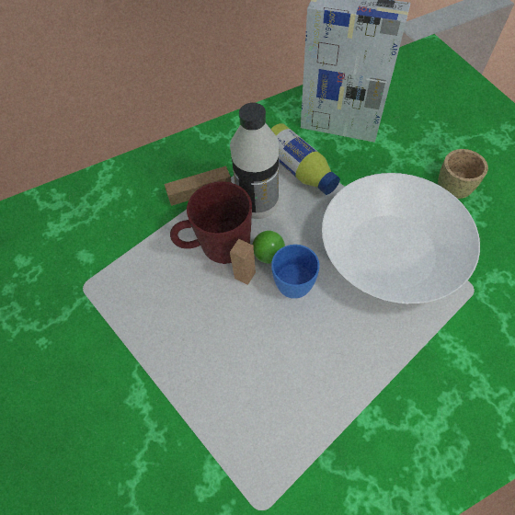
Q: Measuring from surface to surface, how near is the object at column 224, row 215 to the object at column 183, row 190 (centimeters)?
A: roughly 5.2 cm
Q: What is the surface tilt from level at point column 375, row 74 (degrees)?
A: roughly 90°
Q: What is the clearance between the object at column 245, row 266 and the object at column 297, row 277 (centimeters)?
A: roughly 2.4 cm
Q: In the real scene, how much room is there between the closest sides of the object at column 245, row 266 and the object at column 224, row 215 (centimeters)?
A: roughly 0.5 cm
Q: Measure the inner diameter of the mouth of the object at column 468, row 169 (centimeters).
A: roughly 4.8 cm
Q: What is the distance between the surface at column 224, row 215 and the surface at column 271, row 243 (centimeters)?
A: roughly 9.0 cm
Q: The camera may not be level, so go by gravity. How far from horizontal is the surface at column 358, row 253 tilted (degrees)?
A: roughly 0°
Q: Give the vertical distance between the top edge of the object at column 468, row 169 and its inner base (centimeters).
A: roughly 3.9 cm
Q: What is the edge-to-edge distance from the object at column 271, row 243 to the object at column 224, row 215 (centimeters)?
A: roughly 0.6 cm
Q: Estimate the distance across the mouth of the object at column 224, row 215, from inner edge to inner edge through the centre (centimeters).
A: roughly 7.4 cm
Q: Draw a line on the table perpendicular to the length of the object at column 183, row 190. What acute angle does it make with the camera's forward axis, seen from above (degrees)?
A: roughly 19°
